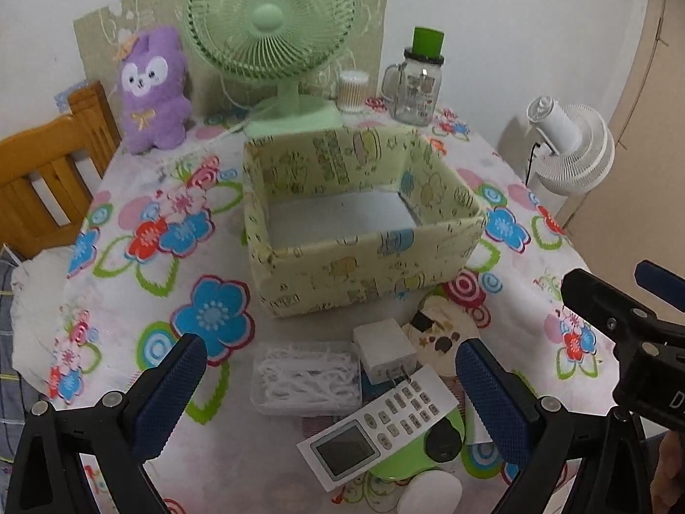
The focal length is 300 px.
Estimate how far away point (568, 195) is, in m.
0.627
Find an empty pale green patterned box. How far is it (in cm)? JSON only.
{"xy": [360, 221], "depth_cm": 34.9}
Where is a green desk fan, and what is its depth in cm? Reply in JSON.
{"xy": [271, 21], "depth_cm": 26.4}
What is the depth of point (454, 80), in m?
0.609
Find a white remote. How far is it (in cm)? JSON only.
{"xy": [377, 429], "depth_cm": 19.3}
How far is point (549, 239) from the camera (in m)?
0.358
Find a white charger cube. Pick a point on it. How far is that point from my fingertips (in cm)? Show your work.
Where the fingertips would meet: pixel (329, 328), depth ≈ 13.1 cm
White charger cube: pixel (384, 348), depth ≈ 23.3 cm
Forward = object depth − fingertip depth = 23.3 − 13.1 = 10.2 cm
Right of the fingertips ≈ 4.5 cm
Down from the fingertips ≈ 4.6 cm
Distance = √(forward² + right² + down²) = √(10.2² + 4.5² + 4.6²) = 12.1 cm
